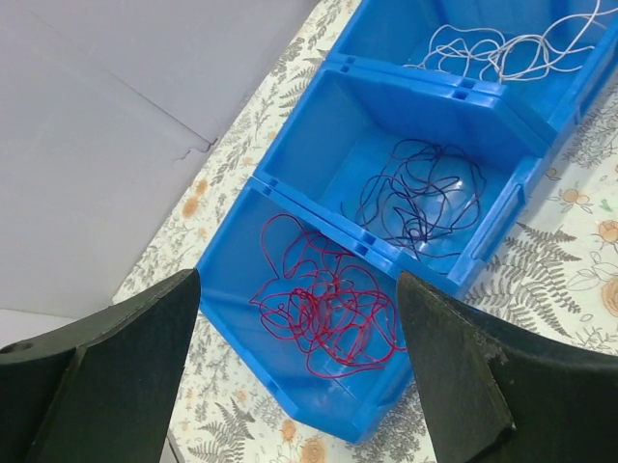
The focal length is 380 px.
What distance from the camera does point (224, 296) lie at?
1.490 feet

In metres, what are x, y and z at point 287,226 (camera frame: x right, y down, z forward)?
(-0.018, -0.011, 0.476)

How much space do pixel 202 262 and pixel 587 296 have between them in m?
0.368

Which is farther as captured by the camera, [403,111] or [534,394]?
[403,111]

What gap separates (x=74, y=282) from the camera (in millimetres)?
653

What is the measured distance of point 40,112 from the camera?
507mm

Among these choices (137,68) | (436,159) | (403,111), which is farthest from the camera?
(137,68)

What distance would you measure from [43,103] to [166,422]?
21.58 inches

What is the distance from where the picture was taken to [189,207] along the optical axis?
66.2cm

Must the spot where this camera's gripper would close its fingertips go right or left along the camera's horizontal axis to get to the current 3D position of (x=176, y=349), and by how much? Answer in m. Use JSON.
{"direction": "left", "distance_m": 0.040}

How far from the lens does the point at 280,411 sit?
0.438 meters

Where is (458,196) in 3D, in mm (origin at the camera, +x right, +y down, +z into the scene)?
(164, -41, 396)

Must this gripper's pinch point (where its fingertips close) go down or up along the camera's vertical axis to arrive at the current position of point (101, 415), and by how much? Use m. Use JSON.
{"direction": "down", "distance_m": 0.020}

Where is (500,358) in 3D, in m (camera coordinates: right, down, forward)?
(0.039, 0.024, 0.074)

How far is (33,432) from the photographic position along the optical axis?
0.201 feet

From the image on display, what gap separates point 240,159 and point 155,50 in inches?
7.90

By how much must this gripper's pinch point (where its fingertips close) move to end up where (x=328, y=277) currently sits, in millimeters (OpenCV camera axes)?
(34, 32, 302)

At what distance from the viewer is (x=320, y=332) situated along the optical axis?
1.409 ft

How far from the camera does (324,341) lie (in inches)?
16.72

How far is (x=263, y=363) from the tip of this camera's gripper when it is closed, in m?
0.220

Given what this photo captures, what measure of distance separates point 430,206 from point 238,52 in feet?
1.403

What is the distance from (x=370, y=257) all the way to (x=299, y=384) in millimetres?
138

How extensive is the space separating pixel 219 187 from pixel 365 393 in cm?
40.0

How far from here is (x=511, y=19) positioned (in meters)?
0.401

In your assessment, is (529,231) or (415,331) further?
(529,231)

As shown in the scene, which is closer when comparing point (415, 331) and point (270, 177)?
point (415, 331)

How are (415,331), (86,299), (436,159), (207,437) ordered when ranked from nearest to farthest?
(415,331), (436,159), (207,437), (86,299)
